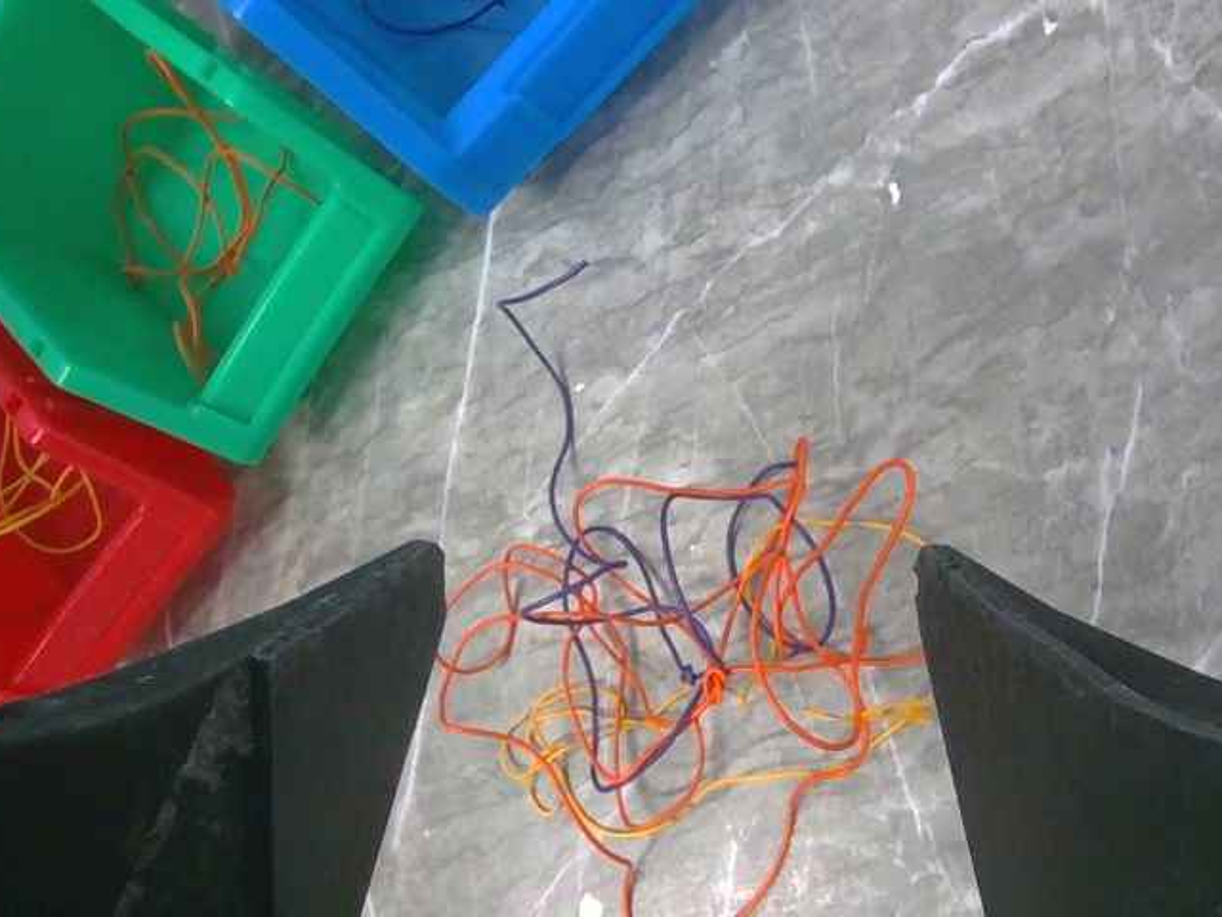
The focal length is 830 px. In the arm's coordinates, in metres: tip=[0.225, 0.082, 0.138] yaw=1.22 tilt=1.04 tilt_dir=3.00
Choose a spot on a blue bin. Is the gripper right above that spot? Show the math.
Blue bin: pixel (547, 42)
Spot straight below the gripper: (822, 564)
Offset right in the picture: about -0.074 m
Offset up in the picture: about 0.164 m
Picture right, in the arm's axes = (cos(yaw), sin(yaw)) = (cos(1.22), sin(1.22)) = (0.344, 0.939)
Picture up, in the arm's axes = (-sin(yaw), cos(yaw)) = (-0.939, 0.344)
Move = offset right * picture right + offset up * picture up = -0.074 * (0.344, 0.939) + 0.164 * (-0.939, 0.344) = (-0.179, -0.013) m
New position = tip + move = (0.225, 0.082) + (-0.179, -0.013) = (0.046, 0.069) m
Length of the move = sqrt((-0.179)^2 + (-0.013)^2) = 0.179 m
Lined up (within 0.02 m)? 0.179 >= 0.02, so no
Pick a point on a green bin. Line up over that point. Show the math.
Green bin: pixel (2, 172)
Spot straight below the gripper: (822, 564)
Offset right in the picture: about -0.329 m
Offset up in the picture: about 0.160 m
Picture right, in the arm's axes = (cos(yaw), sin(yaw)) = (cos(1.22), sin(1.22)) = (0.344, 0.939)
Picture up, in the arm's axes = (-sin(yaw), cos(yaw)) = (-0.939, 0.344)
Move = offset right * picture right + offset up * picture up = -0.329 * (0.344, 0.939) + 0.160 * (-0.939, 0.344) = (-0.263, -0.254) m
New position = tip + move = (0.225, 0.082) + (-0.263, -0.254) = (-0.038, -0.172) m
Length of the move = sqrt((-0.263)^2 + (-0.254)^2) = 0.366 m
Lined up to begin with (within 0.02 m)? 0.366 >= 0.02, so no
